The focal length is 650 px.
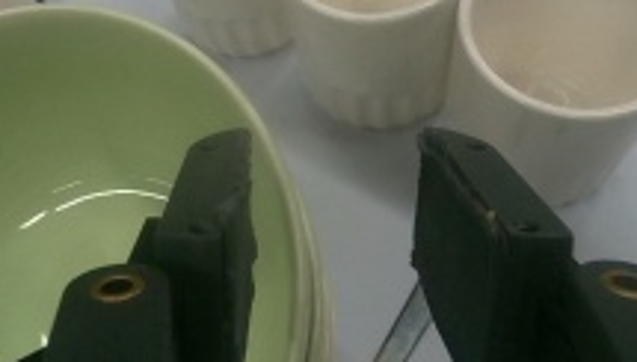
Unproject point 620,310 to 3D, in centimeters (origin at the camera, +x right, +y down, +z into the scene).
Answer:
(3.0, 1.3, 6.7)

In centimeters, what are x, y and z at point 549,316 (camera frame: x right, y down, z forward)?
(2.6, 1.5, 7.6)

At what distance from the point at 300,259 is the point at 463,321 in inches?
1.04

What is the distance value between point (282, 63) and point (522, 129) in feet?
0.38

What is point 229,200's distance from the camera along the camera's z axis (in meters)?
0.08

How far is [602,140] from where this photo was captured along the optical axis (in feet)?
0.60

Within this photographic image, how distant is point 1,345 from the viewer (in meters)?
0.17

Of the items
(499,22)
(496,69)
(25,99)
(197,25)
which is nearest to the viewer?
(25,99)

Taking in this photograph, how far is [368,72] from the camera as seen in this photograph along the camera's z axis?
0.21 m

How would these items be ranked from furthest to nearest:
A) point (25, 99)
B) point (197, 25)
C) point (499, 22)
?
1. point (197, 25)
2. point (499, 22)
3. point (25, 99)

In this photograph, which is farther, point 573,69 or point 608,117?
point 573,69

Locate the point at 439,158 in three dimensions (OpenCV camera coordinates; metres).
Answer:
(0.017, -0.003, 0.095)

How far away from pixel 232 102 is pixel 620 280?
0.202 feet

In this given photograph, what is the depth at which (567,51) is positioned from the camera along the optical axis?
22.1 centimetres

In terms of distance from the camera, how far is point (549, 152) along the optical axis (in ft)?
0.63

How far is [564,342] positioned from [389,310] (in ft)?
0.49

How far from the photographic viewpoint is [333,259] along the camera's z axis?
0.755 feet

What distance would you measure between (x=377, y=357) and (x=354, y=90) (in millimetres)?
89

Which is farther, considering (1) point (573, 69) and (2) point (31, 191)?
(1) point (573, 69)

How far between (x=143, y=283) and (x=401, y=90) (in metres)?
0.17

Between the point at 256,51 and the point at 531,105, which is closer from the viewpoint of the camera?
the point at 531,105

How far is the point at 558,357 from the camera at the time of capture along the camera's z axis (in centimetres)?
7.5

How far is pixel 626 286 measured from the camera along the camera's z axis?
7.3 centimetres
